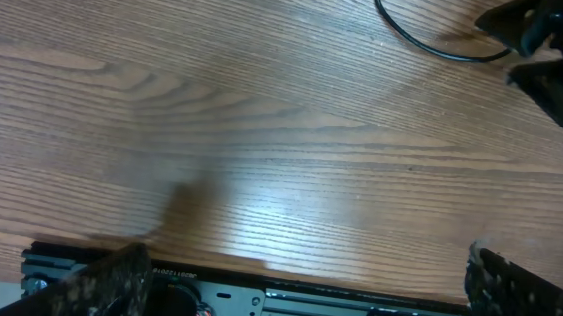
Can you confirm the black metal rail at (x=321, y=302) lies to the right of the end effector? Yep.
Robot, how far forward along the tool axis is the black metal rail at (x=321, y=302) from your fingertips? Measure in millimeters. 189
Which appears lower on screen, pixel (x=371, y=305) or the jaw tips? Pixel (x=371, y=305).
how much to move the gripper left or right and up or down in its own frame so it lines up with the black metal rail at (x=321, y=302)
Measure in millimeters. right by 12 / down by 256
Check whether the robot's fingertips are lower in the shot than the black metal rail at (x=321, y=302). Nope.
